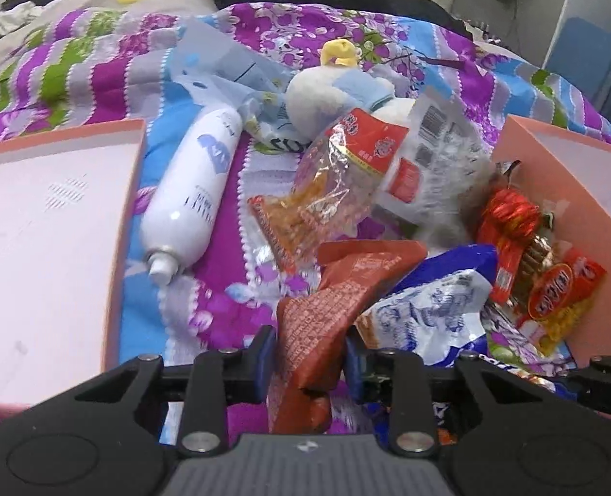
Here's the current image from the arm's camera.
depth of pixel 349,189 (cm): 32.4
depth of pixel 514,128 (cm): 34.5
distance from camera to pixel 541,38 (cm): 142.4
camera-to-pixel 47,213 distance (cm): 30.2
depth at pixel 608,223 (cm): 22.6
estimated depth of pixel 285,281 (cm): 29.4
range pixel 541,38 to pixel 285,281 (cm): 209.0
